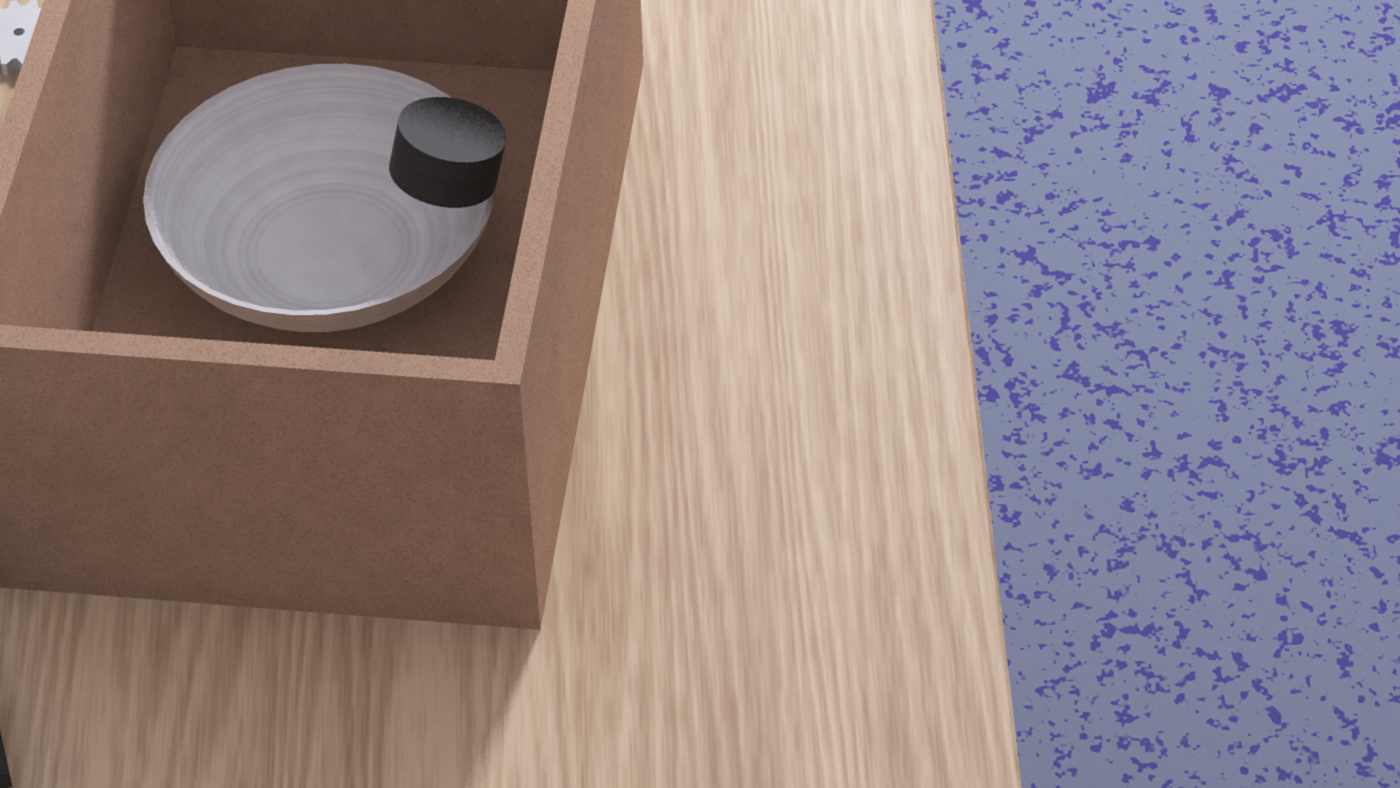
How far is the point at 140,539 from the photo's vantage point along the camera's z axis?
5.931ft

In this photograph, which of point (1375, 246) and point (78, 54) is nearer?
point (78, 54)

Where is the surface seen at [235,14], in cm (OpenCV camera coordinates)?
(-24.3, -19.8, 206.4)

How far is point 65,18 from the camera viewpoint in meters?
1.858

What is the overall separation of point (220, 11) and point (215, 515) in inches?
14.82

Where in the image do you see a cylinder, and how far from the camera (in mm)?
(447, 152), 1905 mm

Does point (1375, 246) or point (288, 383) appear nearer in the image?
point (288, 383)

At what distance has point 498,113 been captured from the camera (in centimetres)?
204.7

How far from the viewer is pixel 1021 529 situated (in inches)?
108.58

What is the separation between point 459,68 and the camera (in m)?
2.070

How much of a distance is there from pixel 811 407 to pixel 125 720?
365 mm

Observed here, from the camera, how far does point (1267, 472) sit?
9.145 ft

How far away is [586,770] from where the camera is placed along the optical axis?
1.769 metres

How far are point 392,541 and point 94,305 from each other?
255 millimetres

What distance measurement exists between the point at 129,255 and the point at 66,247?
0.096 meters

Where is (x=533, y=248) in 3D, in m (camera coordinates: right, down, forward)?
(-0.074, -0.065, 1.750)

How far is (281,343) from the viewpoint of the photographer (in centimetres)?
194.3

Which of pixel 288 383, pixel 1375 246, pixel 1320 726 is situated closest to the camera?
pixel 288 383
